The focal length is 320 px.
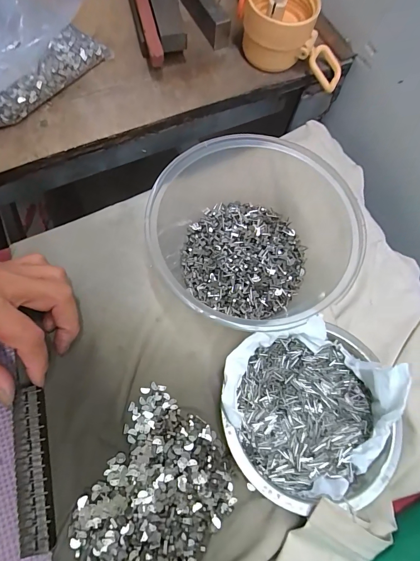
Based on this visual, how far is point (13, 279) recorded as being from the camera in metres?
0.215

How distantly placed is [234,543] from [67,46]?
40.7 cm

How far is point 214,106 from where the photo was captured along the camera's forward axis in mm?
301

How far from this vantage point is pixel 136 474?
21.5 centimetres

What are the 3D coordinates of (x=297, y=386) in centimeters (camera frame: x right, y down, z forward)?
(6.4, 7.8, 23.6)

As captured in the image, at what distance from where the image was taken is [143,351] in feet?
0.799

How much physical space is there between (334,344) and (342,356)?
1.2cm

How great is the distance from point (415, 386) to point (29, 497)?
280 mm

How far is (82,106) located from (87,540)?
332 mm

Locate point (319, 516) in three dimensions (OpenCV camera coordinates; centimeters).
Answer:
(6.4, 13.8, 18.8)

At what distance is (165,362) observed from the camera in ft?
0.795

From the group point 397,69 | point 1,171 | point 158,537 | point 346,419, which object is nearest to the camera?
point 158,537

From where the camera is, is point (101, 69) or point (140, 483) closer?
point (140, 483)

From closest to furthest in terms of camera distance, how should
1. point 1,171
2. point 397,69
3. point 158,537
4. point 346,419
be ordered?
point 158,537 → point 346,419 → point 1,171 → point 397,69

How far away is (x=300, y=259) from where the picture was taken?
0.267 m

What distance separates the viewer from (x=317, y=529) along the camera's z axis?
7.35 inches

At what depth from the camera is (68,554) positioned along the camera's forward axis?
0.199 meters

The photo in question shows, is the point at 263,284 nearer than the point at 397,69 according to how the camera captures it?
Yes

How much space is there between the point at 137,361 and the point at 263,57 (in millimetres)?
294

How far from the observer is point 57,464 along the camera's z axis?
0.217 metres

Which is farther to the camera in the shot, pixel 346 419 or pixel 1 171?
pixel 1 171

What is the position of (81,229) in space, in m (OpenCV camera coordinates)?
(-0.115, -0.046, 0.287)

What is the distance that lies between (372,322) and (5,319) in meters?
0.268
